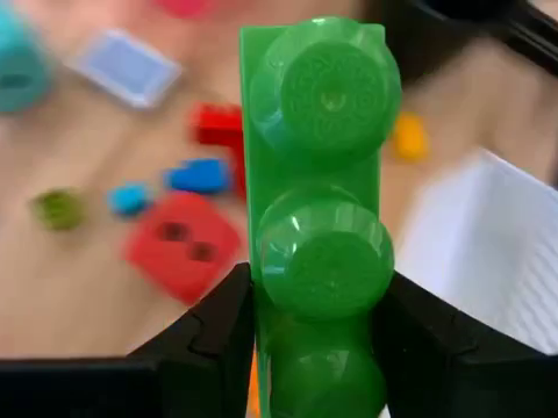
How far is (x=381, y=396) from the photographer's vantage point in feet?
0.267

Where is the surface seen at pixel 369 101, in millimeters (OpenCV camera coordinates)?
(16, -20, 69)

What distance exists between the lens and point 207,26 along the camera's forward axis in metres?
0.468

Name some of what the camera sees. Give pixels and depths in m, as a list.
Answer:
- green studded plastic block [320, 174]: 0.084 m

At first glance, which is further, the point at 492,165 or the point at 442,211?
the point at 442,211

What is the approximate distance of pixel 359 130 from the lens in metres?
0.070

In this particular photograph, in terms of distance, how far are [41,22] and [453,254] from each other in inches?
19.66

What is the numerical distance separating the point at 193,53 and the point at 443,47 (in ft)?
0.927

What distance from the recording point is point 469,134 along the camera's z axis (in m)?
0.507

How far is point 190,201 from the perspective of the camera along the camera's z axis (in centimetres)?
32.5

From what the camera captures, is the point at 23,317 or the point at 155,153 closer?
the point at 23,317

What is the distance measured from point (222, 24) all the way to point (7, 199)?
12.41 inches

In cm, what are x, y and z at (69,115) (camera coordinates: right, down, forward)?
(-22.6, -10.1, 40.2)

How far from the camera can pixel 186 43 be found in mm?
455

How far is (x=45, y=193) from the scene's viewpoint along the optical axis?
37.5 centimetres

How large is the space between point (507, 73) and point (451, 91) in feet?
0.354

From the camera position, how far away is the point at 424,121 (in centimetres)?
49.7

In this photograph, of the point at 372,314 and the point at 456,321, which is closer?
the point at 456,321
